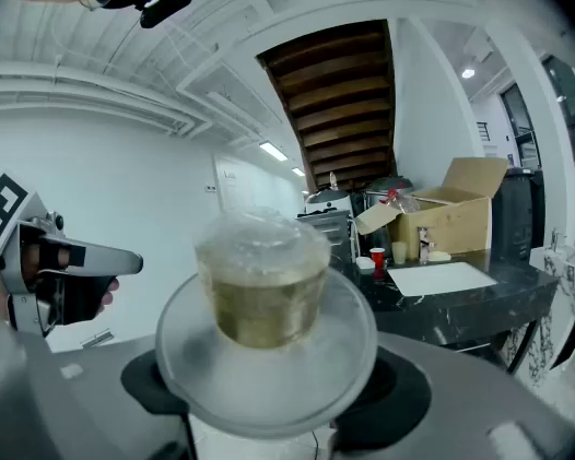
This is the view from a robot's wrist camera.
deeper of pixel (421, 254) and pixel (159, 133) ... Pixel (159, 133).
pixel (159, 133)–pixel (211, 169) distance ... 0.94 m.
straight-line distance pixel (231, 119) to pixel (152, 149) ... 1.08 m.
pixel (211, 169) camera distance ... 2.37 m.
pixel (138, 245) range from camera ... 1.24 m.
